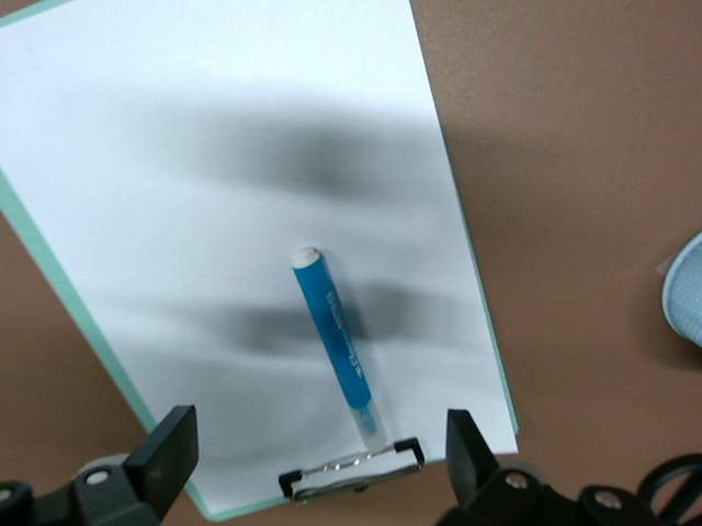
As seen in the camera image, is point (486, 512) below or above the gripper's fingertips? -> below
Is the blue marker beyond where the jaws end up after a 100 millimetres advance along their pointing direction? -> nope
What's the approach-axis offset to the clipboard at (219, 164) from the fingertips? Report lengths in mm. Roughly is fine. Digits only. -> 58
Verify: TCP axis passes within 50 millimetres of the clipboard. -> nope
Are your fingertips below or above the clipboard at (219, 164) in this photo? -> below
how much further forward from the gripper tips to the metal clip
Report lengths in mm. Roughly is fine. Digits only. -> 102
